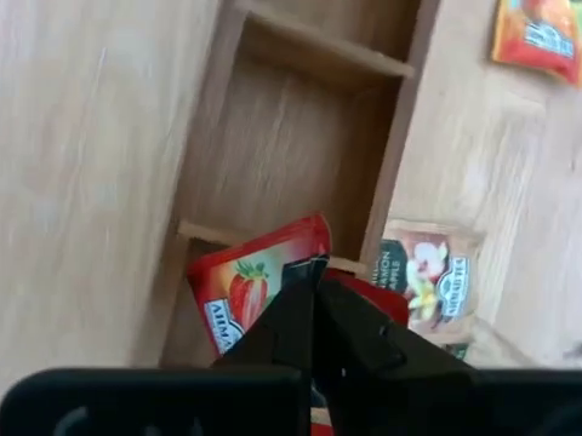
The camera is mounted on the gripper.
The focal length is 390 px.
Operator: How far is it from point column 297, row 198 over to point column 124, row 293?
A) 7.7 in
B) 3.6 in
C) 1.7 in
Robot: B)
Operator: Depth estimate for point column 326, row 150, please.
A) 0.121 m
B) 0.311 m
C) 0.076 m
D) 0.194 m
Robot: D)
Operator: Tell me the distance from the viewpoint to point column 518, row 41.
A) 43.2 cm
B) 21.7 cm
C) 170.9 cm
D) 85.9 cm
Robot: B)
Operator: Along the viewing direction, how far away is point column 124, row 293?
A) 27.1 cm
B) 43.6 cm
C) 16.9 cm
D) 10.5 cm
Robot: C)
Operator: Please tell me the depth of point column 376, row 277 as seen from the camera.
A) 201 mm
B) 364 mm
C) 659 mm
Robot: A)
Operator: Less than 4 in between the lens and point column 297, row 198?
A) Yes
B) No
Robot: B)
